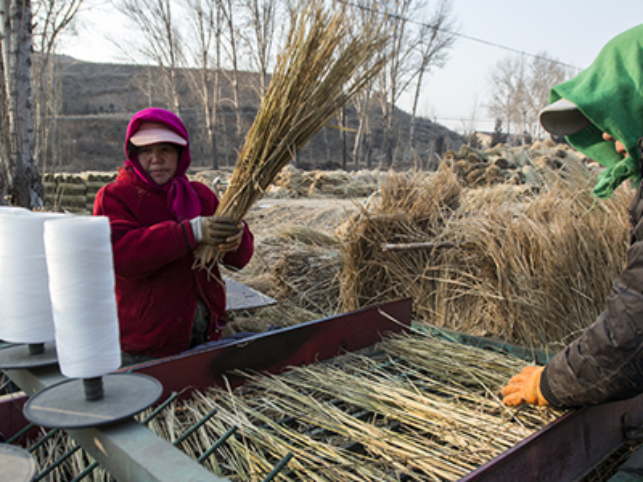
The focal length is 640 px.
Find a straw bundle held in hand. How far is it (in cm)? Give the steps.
Pixel: (301, 100)
Endpoints: (195, 264), (352, 16)
Span in pixels = √((352 − 195)² + (264 − 16)²) = 294 px
Real span ≈ 85.6 cm
Distance = focal length × real span / span in pixels = 640 × 85.6 / 294 = 186.3 cm
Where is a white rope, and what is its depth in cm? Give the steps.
Pixel: (21, 278)
Endpoints: (18, 214), (26, 343)
Span in pixels = √((26 − 18)² + (343 − 214)²) = 129 px
Real span ≈ 22.9 cm
Distance = focal length × real span / span in pixels = 640 × 22.9 / 129 = 113.6 cm
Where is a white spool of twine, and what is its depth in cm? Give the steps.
Pixel: (82, 294)
Endpoints: (74, 217), (90, 376)
Span in pixels = √((90 − 74)² + (376 − 217)²) = 160 px
Real span ≈ 26.0 cm
Distance = focal length × real span / span in pixels = 640 × 26.0 / 160 = 104.0 cm
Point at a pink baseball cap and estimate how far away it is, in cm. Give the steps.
Pixel: (156, 135)
Endpoints: (132, 134), (187, 140)
Span in pixels = √((187 − 132)² + (140 − 134)²) = 55 px
Real span ≈ 18.8 cm
Distance = focal length × real span / span in pixels = 640 × 18.8 / 55 = 218.8 cm
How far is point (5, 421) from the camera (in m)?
1.568
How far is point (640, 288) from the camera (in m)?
1.309
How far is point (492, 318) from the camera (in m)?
2.828
